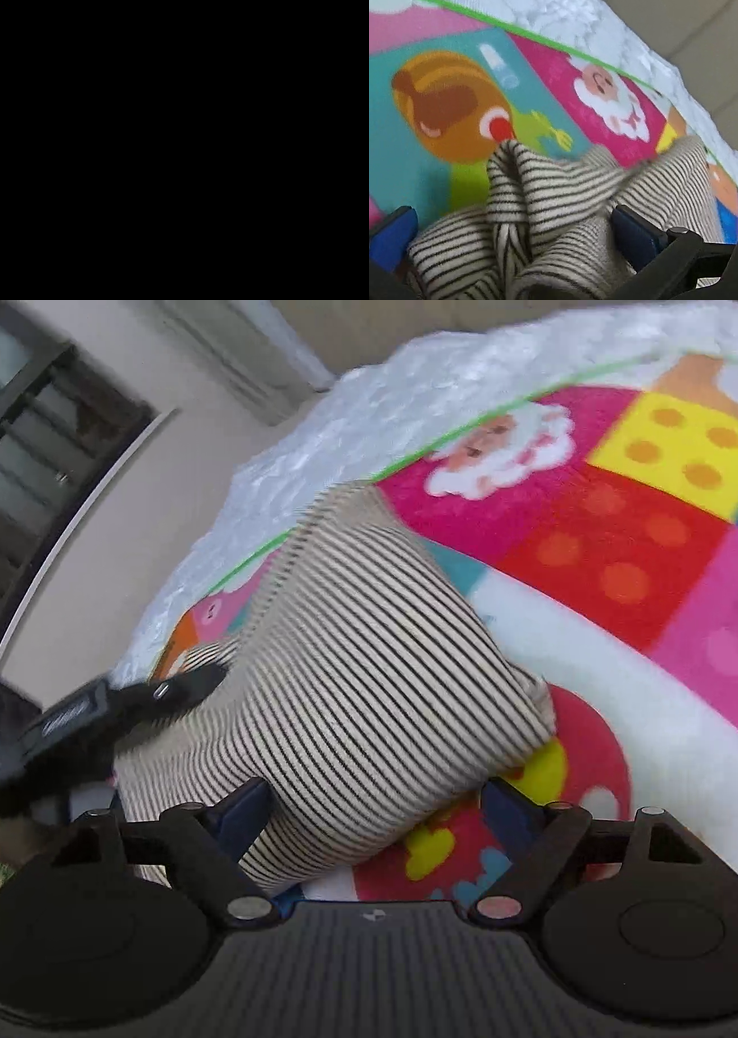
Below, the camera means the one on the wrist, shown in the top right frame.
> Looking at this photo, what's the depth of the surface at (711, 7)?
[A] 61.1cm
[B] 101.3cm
[A]
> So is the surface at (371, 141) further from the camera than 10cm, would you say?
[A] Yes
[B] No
[A]
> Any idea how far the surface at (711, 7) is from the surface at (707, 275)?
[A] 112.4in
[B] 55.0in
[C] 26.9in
[C]
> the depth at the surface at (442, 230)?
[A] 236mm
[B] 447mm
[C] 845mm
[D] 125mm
[D]
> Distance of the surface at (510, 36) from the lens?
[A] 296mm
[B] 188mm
[A]
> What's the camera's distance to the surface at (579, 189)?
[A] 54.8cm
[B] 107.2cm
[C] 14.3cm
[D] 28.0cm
[C]
